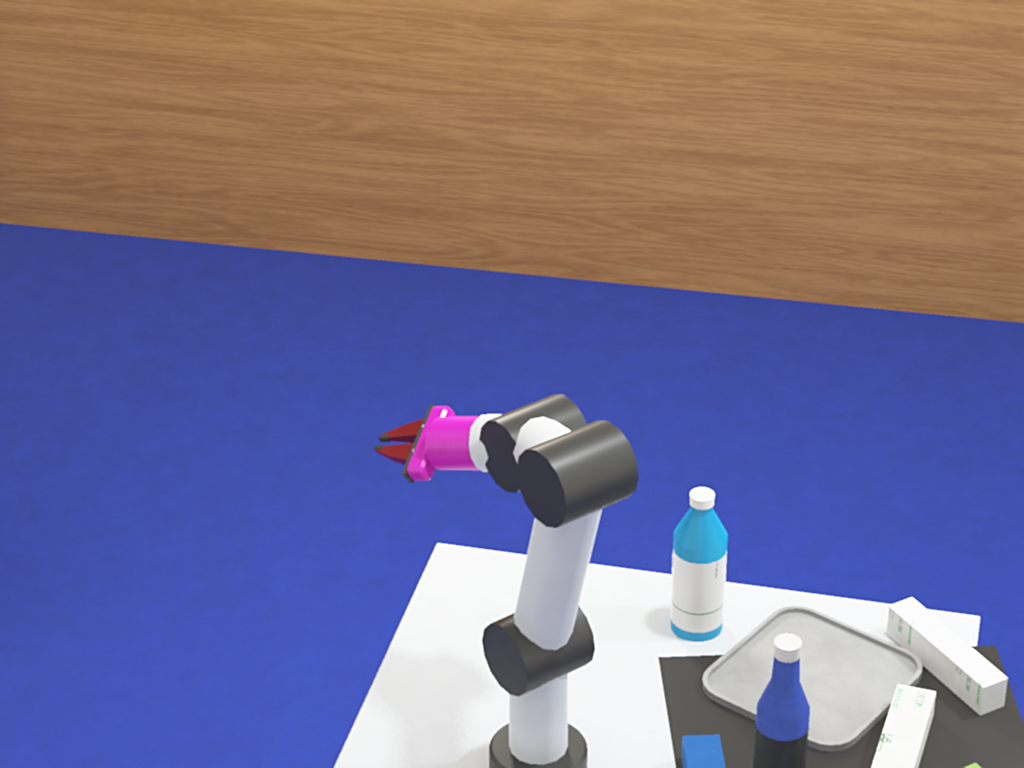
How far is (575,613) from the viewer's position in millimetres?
2648

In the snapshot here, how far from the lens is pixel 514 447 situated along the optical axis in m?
2.681

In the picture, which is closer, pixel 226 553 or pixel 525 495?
pixel 525 495

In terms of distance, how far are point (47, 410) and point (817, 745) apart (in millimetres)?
2527

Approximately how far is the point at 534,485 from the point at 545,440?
88mm

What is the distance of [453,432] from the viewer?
2.770 metres

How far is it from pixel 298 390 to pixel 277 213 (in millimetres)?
638

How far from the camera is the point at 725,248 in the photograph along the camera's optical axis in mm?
5284

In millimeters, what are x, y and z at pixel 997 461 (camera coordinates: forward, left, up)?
(4752, -972, -155)

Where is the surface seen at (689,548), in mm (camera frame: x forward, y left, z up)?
(2933, -219, -203)

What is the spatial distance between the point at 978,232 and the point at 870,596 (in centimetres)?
110.6

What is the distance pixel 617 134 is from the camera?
17.045ft

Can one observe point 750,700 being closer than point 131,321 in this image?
Yes

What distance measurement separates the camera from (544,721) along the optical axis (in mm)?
2719

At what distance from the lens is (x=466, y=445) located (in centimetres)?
275.6

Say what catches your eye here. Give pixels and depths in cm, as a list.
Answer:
- bottle (698,571): 294.6 cm

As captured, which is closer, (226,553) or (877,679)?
(877,679)

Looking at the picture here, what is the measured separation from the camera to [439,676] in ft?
9.671
